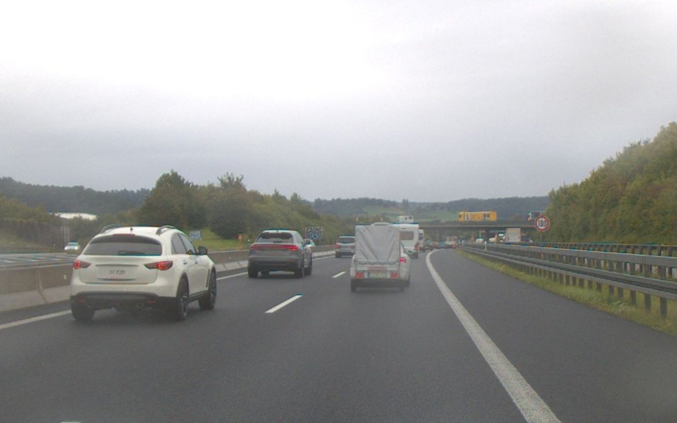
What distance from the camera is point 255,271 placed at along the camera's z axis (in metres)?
37.1

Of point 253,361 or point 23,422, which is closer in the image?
point 23,422

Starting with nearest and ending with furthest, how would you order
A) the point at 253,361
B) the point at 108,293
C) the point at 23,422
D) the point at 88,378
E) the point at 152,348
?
the point at 23,422 → the point at 88,378 → the point at 253,361 → the point at 152,348 → the point at 108,293

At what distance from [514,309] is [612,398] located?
1180 cm

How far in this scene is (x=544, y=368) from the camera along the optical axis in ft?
38.3

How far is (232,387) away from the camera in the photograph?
10.3 m

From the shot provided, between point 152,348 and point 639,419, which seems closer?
point 639,419

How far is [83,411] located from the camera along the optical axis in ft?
29.0

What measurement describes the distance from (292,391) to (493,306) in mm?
12886

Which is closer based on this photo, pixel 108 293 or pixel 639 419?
pixel 639 419

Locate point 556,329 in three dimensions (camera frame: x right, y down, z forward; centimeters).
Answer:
(371, 191, 1678)

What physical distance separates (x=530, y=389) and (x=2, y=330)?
981 centimetres

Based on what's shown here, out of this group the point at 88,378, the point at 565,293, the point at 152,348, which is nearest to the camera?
the point at 88,378

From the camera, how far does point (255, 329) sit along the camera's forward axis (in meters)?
16.6

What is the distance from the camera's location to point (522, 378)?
1076cm

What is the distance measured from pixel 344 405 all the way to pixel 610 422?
238cm

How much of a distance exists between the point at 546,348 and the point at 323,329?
4310 millimetres

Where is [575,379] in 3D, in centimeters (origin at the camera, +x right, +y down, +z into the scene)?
(257, 174, 1070)

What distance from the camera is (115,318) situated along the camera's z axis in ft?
55.9

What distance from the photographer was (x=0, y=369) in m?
11.7

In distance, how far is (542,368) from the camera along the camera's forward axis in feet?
38.0

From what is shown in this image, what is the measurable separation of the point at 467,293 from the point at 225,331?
39.8 feet

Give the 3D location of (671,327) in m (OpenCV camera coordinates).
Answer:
(5.65, 1.87, 16.58)
